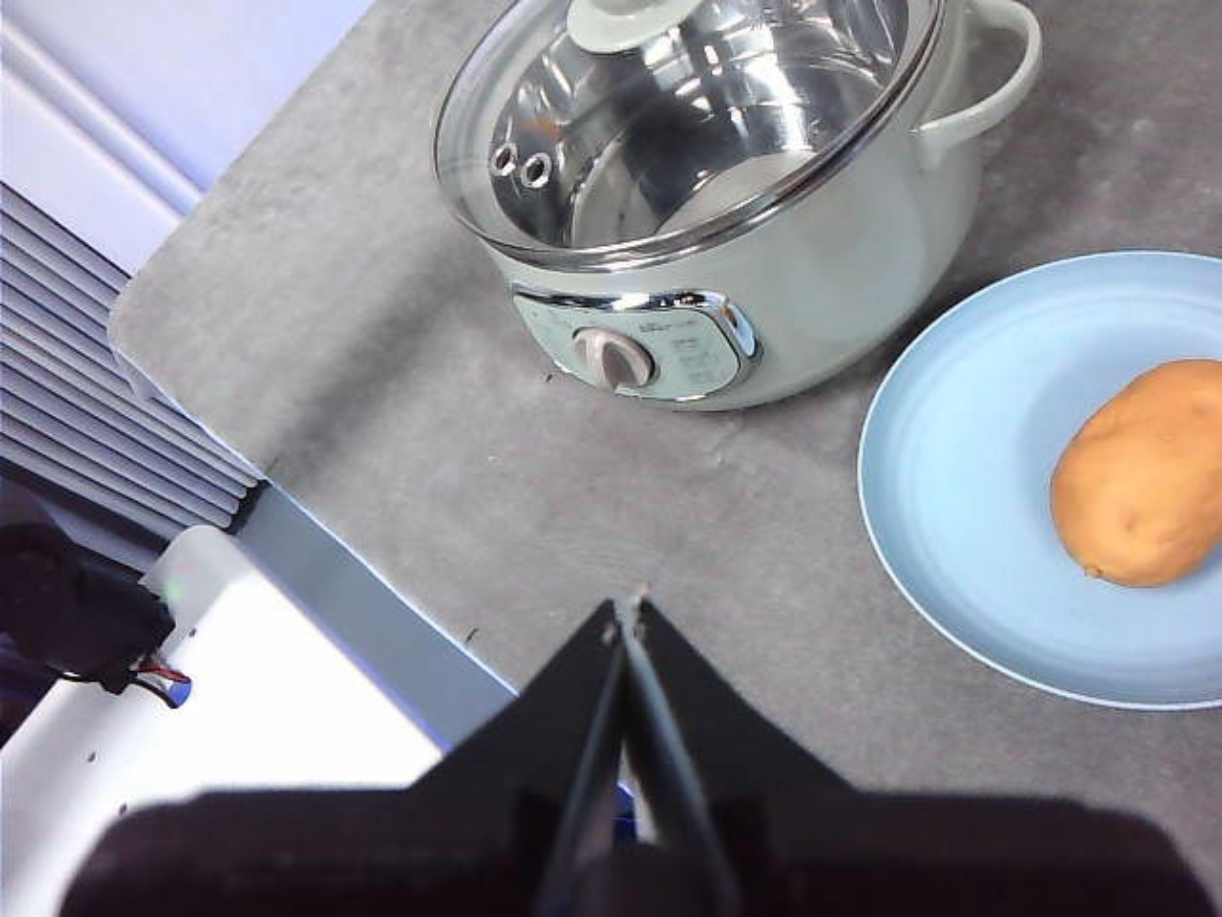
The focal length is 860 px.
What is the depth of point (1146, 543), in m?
0.306
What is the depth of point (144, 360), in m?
0.706
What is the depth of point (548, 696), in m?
0.097
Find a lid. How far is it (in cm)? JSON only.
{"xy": [587, 157], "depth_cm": 48.7}
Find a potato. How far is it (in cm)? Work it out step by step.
Location: (1138, 472)
Edges: (1136, 381), (1136, 585)
Size in the image = 585 − 381 = 204 px
Actual size ≈ 7.6 cm
Depth = focal length × actual size / size in the image = 860 × 7.6 / 204 = 32.0 cm
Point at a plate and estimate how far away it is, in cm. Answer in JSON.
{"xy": [974, 415], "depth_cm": 39.5}
